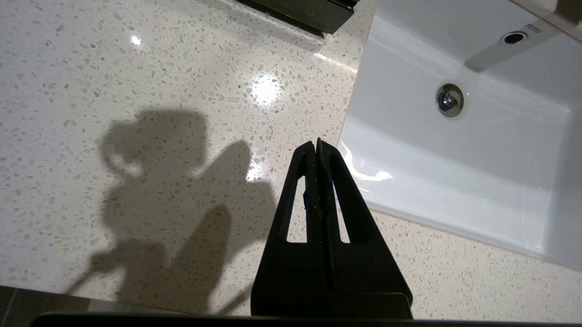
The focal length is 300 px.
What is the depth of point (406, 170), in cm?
47.1
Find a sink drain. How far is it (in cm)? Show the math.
Location: (449, 93)
Edge pixels: (449, 83), (449, 116)
Span in pixels = 116 - 83 = 33 px
Real span ≈ 5.7 cm
Depth = focal length * real span / span in pixels = 300 * 5.7 / 33 = 51.8 cm
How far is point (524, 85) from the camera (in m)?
0.511
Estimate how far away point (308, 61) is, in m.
0.280
